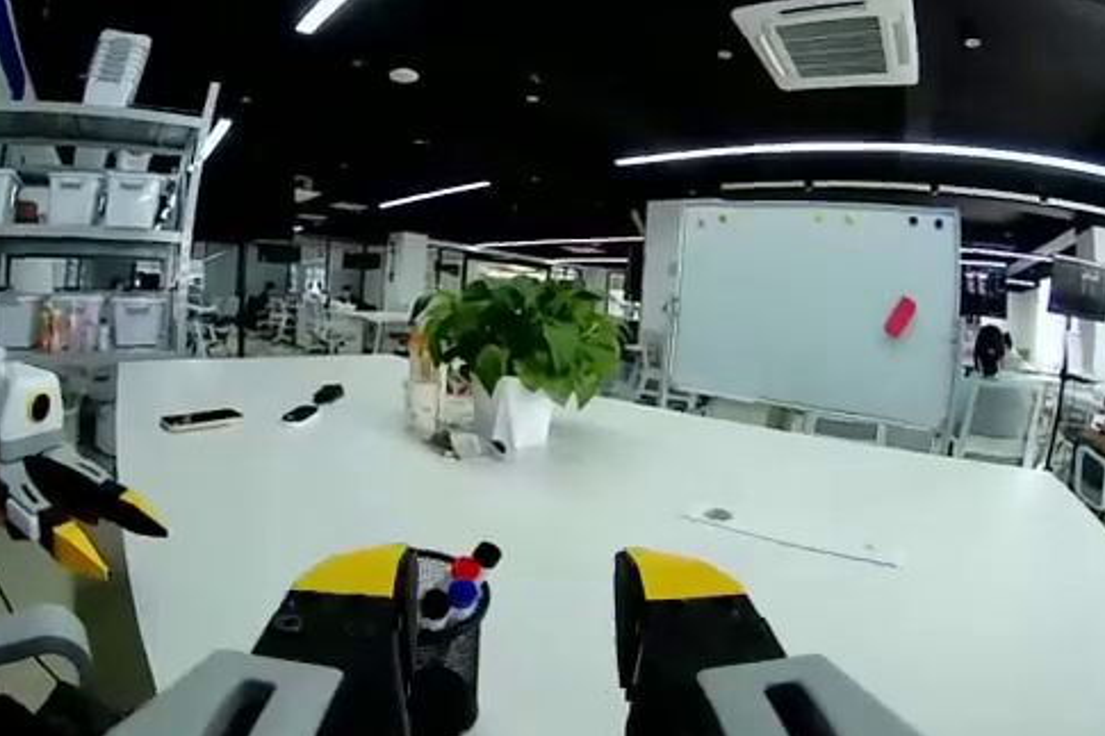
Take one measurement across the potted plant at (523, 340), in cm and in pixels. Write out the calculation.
Real span ≈ 23.7 cm
Opposite edges: (488, 282), (562, 405)
Span in the image = √((562 − 488)² + (405 − 282)²) = 144 px
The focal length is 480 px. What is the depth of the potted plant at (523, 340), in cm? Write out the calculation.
Depth = focal length × real span ÷ span in the image = 480 × 23.7 ÷ 144 = 79.0 cm
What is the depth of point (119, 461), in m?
0.52
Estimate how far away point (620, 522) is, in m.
0.53
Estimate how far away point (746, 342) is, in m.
1.29
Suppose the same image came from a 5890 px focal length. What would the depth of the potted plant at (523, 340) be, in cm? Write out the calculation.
Depth = focal length × real span ÷ span in the image = 5890 × 23.7 ÷ 144 = 969.4 cm
